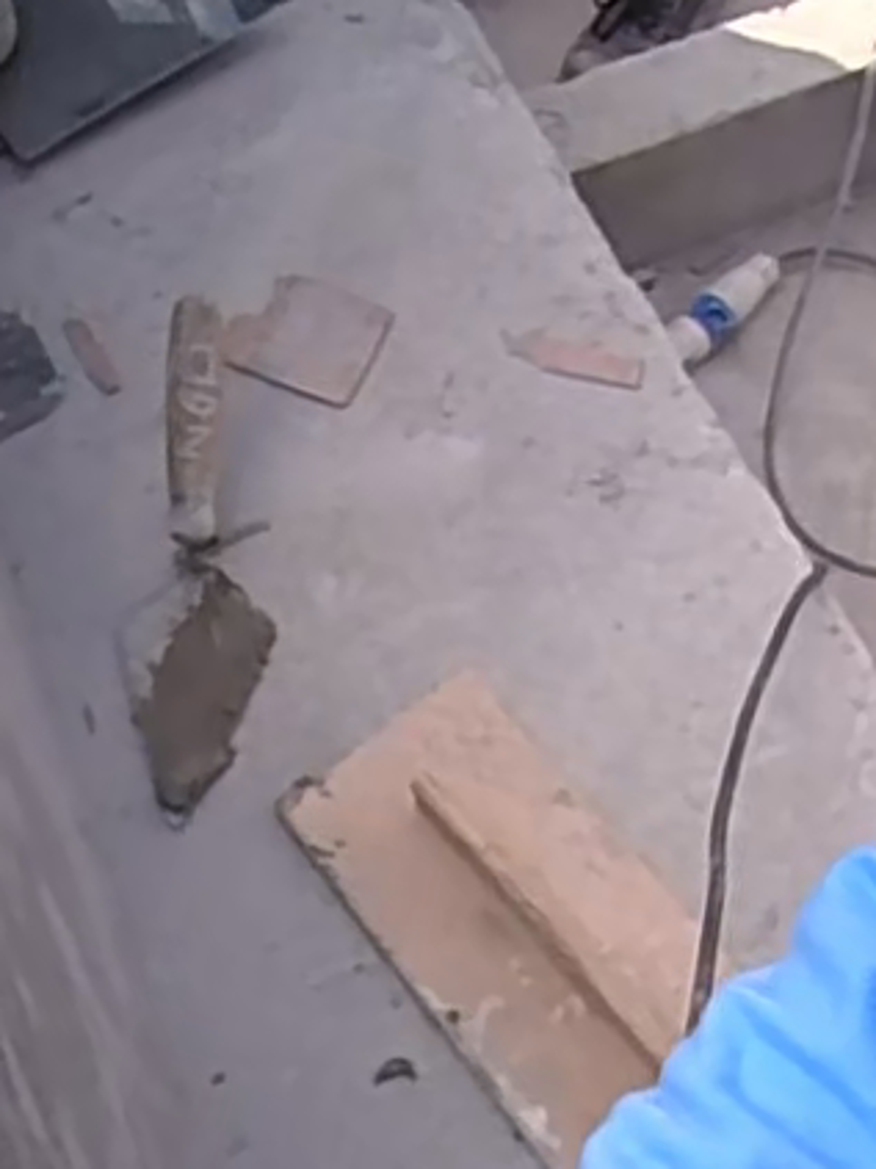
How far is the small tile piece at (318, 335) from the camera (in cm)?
94.5
